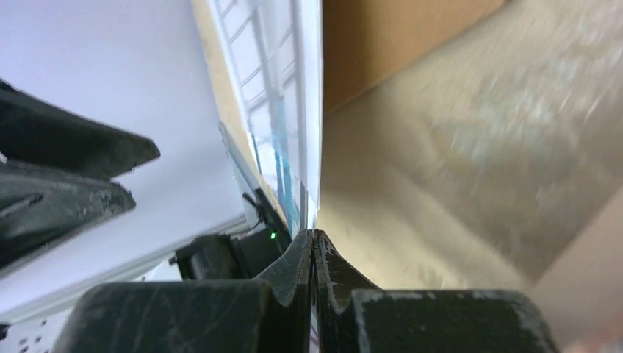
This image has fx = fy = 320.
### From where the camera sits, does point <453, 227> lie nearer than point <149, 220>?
Yep.

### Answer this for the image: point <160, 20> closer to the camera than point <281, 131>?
Nope.

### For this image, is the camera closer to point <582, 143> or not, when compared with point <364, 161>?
Yep.

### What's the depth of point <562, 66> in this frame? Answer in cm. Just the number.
7.9

